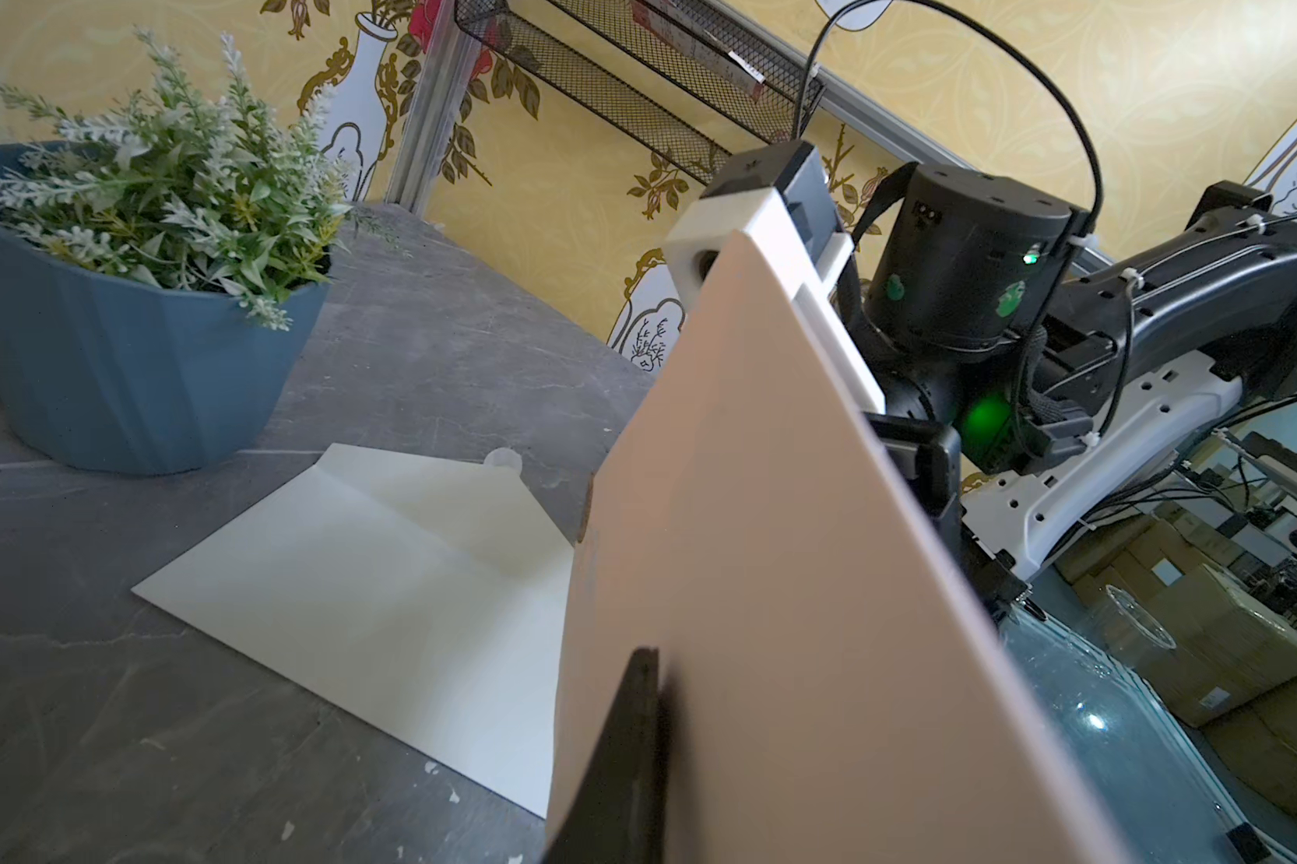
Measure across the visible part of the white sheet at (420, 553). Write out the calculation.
Real span: about 17.8 cm
Opposite edges: (337, 704), (470, 463)
Span in pixels = sqrt((470 - 337)^2 + (704 - 463)^2) = 275 px
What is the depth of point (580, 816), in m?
0.060
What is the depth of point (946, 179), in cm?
19.8
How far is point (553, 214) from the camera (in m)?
0.773
